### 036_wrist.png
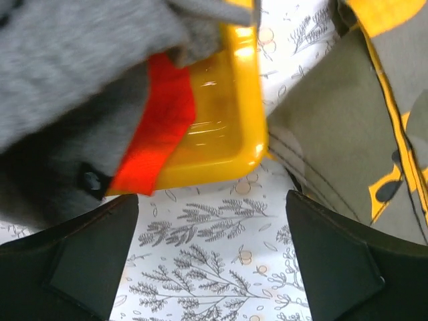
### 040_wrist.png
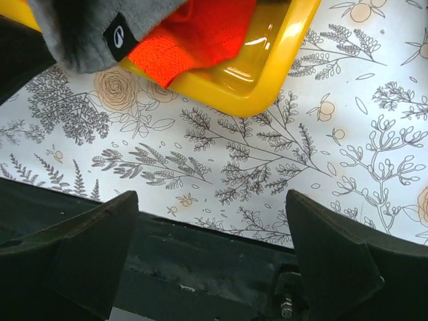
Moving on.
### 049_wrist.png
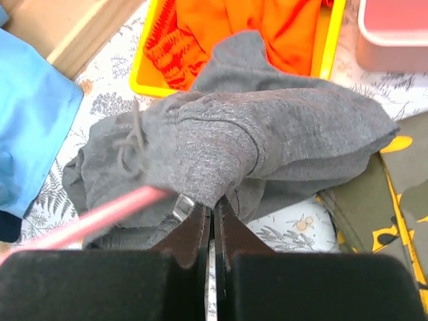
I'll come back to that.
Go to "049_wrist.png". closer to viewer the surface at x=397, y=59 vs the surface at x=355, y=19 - the surface at x=397, y=59
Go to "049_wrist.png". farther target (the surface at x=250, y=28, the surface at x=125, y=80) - the surface at x=125, y=80
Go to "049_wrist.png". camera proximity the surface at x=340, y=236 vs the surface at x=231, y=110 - the surface at x=231, y=110
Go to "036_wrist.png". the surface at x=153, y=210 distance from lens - 20.6 cm
